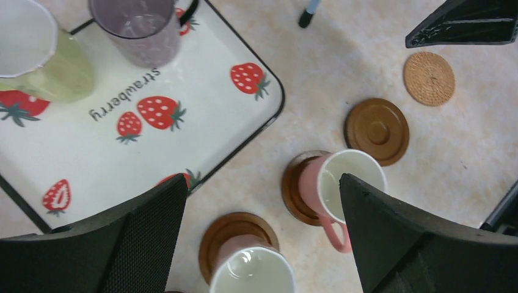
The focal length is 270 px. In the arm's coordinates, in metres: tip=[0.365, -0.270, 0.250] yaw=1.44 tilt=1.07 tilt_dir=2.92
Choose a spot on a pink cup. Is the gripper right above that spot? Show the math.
Pink cup: at (349, 161)
Where the gripper would land: (237, 191)
Gap right in the image ≈ 0.123 m
Gap up in the image ≈ 0.032 m
Image right, in the arm's axes = (cos(yaw), sin(yaw)) = (cos(1.44), sin(1.44)) = (0.130, 0.991)
Image up, in the arm's axes = (-sin(yaw), cos(yaw)) = (-0.991, 0.130)
Move = gap right * image right + gap up * image up = 0.123 * (0.130, 0.991) + 0.032 * (-0.991, 0.130) = (-0.016, 0.126) m
Goal = tip + move = (0.365, -0.270) + (-0.016, 0.126) = (0.349, -0.144) m
Distance to move = sqrt((-0.016)^2 + 0.126^2) = 0.127 m
Lined up (within 0.02 m)? 0.127 >= 0.02, so no
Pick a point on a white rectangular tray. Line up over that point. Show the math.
White rectangular tray: at (63, 154)
Where the gripper would land: (237, 191)
Gap right in the image ≈ -0.225 m
Gap up in the image ≈ 0.045 m
Image right, in the arm's axes = (cos(yaw), sin(yaw)) = (cos(1.44), sin(1.44)) = (0.130, 0.991)
Image up, in the arm's axes = (-sin(yaw), cos(yaw)) = (-0.991, 0.130)
Move = gap right * image right + gap up * image up = -0.225 * (0.130, 0.991) + 0.045 * (-0.991, 0.130) = (-0.074, -0.217) m
Goal = tip + move = (0.365, -0.270) + (-0.074, -0.217) = (0.291, -0.487) m
Distance to move = sqrt((-0.074)^2 + (-0.217)^2) = 0.229 m
Already lined up (within 0.02 m)? 0.229 >= 0.02, so no
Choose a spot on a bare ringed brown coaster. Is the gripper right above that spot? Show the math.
Bare ringed brown coaster: at (376, 132)
Where the gripper would land: (237, 191)
Gap right in the image ≈ 0.217 m
Gap up in the image ≈ 0.092 m
Image right, in the arm's axes = (cos(yaw), sin(yaw)) = (cos(1.44), sin(1.44)) = (0.130, 0.991)
Image up, in the arm's axes = (-sin(yaw), cos(yaw)) = (-0.991, 0.130)
Move = gap right * image right + gap up * image up = 0.217 * (0.130, 0.991) + 0.092 * (-0.991, 0.130) = (-0.063, 0.227) m
Goal = tip + move = (0.365, -0.270) + (-0.063, 0.227) = (0.302, -0.043) m
Distance to move = sqrt((-0.063)^2 + 0.227^2) = 0.236 m
Lined up (within 0.02 m)? 0.236 >= 0.02, so no
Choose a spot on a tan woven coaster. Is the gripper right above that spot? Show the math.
Tan woven coaster: at (429, 76)
Where the gripper would land: (237, 191)
Gap right in the image ≈ 0.325 m
Gap up in the image ≈ 0.196 m
Image right, in the arm's axes = (cos(yaw), sin(yaw)) = (cos(1.44), sin(1.44)) = (0.130, 0.991)
Image up, in the arm's axes = (-sin(yaw), cos(yaw)) = (-0.991, 0.130)
Move = gap right * image right + gap up * image up = 0.325 * (0.130, 0.991) + 0.196 * (-0.991, 0.130) = (-0.152, 0.348) m
Goal = tip + move = (0.365, -0.270) + (-0.152, 0.348) = (0.213, 0.078) m
Distance to move = sqrt((-0.152)^2 + 0.348^2) = 0.380 m
Lined up (within 0.02 m)? 0.380 >= 0.02, so no
